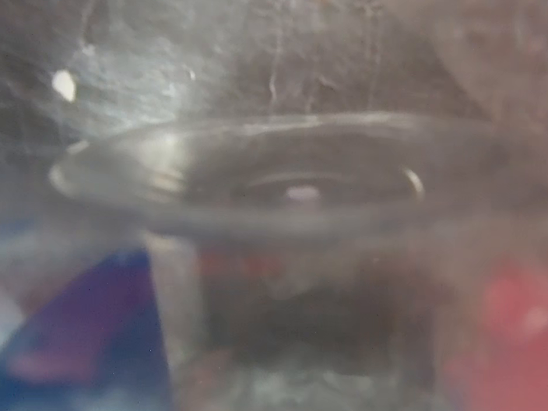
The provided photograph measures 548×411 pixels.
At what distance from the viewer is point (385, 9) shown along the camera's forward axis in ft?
0.231

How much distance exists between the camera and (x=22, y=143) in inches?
3.26

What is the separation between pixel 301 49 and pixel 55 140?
0.166 ft

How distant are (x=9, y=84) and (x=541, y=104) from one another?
0.103 meters

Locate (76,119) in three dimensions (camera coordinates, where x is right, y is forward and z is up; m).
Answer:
(-0.037, 0.081, 0.016)

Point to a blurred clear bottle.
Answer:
(309,351)

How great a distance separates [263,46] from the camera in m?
0.074

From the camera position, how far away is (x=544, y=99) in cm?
7.3

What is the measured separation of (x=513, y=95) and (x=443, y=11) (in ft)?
0.068

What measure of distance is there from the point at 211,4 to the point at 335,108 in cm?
2.8

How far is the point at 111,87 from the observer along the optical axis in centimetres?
7.8

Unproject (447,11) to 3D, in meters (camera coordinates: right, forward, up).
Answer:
(0.032, 0.070, 0.034)

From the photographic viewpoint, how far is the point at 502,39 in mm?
70

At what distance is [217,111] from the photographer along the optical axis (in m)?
0.078

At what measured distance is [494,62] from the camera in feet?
0.234
